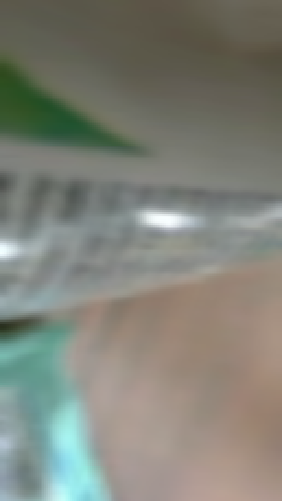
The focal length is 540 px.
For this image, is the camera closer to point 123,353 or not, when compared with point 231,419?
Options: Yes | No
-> Yes
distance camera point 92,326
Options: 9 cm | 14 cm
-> 14 cm
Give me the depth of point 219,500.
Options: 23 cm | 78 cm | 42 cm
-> 23 cm
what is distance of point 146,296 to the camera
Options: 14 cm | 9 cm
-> 14 cm
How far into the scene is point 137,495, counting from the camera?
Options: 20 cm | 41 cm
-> 20 cm
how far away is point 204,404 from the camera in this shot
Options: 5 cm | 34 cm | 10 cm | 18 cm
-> 18 cm
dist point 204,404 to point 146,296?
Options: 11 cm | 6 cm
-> 6 cm
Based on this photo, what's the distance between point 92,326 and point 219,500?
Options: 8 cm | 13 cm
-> 13 cm
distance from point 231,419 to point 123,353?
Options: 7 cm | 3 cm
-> 7 cm
